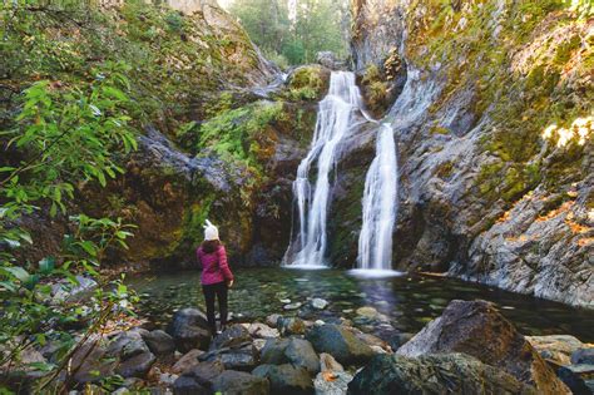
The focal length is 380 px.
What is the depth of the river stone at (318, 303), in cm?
798.8
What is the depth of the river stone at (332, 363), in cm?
456.6
